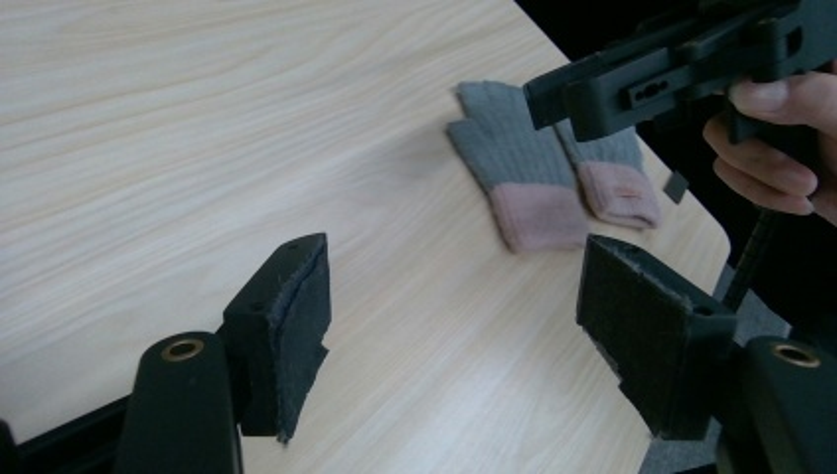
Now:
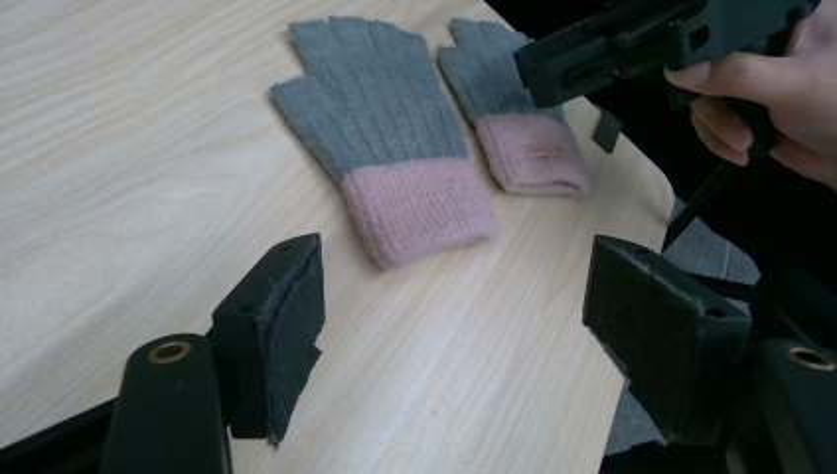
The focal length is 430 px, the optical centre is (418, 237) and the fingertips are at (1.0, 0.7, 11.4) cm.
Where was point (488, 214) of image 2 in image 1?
[587, 228]
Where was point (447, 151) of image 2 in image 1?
[559, 181]
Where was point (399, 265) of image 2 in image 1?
[528, 250]
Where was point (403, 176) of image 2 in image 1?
[532, 193]
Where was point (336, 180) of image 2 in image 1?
[487, 189]
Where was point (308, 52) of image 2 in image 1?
[470, 102]
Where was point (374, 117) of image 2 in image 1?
[512, 151]
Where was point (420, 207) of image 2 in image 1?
[543, 215]
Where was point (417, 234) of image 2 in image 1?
[541, 232]
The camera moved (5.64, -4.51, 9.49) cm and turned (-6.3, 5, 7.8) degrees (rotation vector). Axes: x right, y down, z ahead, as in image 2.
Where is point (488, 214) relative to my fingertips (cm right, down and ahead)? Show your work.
In image 1: (587, 228)
Lens distortion: small
Without the rotation = (587, 228) rotated by (6.3, -5, -7.8) degrees = (541, 161)
Disparity in x = 541 - 488 = 53 px
Pixels from centre = 541 - 418 = 123 px
Depth = (focal length * move right - pixels from centre * move ahead) / disparity = (430 * 5.64 - 123 * 9.49) / 53 = (2425.2 - 1167.27) / 53 = 1257.93 / 53 = 23.7 cm
Right of the camera = (x - centre x) * depth / focal length = (488 - 418) * 23.7 / 430 = 3.9 cm
Down from the camera = (y - centre y) * depth / focal length = (214 - 237) * 23.7 / 430 = -1.3 cm
From the fingertips = (right, down, depth) - fingertips = (3.9, -1.3, 23.7) - (1.0, 0.7, 11.4) = (2.9, -2.0, 12.3) cm
Between the fingers? no
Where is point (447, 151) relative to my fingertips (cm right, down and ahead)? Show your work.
In image 1: (559, 181)
Lens distortion: small
Without the rotation = (559, 181) rotated by (6.3, -5, -7.8) degrees = (509, 118)
Disparity in x = 509 - 447 = 62 px
Pixels from centre = 509 - 418 = 91 px
Depth = (focal length * move right - pixels from centre * move ahead) / disparity = (430 * 5.64 - 91 * 9.49) / 62 = (2425.2 - 863.59) / 62 = 1561.61 / 62 = 25.2 cm
Right of the camera = (x - centre x) * depth / focal length = (447 - 418) * 25.2 / 430 = 1.7 cm
Down from the camera = (y - centre y) * depth / focal length = (151 - 237) * 25.2 / 430 = -5.0 cm
From the fingertips = (right, down, depth) - fingertips = (1.7, -5.0, 25.2) - (1.0, 0.7, 11.4) = (0.7, -5.7, 13.8) cm
Between the fingers? no
